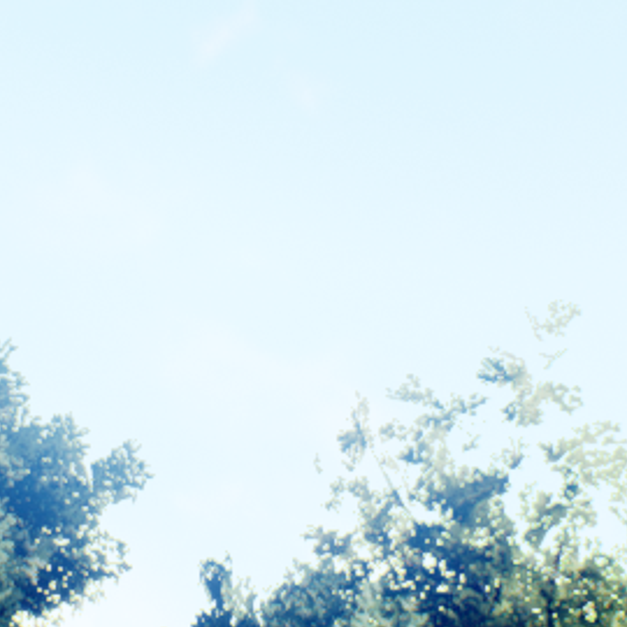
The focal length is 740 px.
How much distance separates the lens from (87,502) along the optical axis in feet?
170

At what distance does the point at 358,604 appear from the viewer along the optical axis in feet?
253

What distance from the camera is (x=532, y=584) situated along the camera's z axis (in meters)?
25.4

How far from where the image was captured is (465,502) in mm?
25994

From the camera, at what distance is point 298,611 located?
79.5 m

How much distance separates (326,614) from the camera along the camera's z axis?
248 feet

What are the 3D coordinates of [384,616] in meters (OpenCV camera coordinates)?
(6.75, 32.23, 84.74)

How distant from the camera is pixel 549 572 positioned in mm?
25677

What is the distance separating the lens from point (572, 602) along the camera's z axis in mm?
21945

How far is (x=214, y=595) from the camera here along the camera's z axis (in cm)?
8015
